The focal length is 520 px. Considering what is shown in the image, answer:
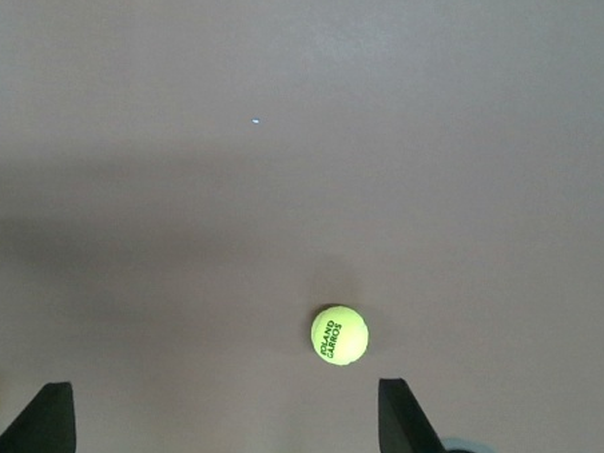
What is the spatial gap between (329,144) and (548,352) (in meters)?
0.395

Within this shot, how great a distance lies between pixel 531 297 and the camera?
677mm

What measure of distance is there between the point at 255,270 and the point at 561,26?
1.478ft

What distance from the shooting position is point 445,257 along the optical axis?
0.655 m

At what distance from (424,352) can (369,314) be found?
3.54 inches

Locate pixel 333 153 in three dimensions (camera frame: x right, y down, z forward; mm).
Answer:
(36, -87, 610)

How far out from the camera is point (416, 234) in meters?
0.644

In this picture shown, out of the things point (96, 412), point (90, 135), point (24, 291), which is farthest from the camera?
point (96, 412)

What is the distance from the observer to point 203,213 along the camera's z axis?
61.8 centimetres

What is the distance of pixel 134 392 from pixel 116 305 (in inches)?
4.90

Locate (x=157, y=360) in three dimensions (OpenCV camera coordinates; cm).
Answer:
(-18.9, 17.3, 66.6)

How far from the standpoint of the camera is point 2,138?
0.576 m

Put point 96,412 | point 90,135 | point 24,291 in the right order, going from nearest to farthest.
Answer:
point 90,135 → point 24,291 → point 96,412

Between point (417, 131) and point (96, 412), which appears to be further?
point (96, 412)

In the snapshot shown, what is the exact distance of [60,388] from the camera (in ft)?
0.477

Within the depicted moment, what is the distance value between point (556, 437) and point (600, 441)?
0.198 ft

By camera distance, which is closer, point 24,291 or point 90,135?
point 90,135

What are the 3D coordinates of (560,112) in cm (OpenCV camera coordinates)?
(29.9, -13.3, 61.7)

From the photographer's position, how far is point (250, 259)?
0.638 m

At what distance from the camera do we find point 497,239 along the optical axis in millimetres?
653

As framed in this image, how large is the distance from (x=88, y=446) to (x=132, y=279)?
254 millimetres

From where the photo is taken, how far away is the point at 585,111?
0.619m

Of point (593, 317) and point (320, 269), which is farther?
point (593, 317)
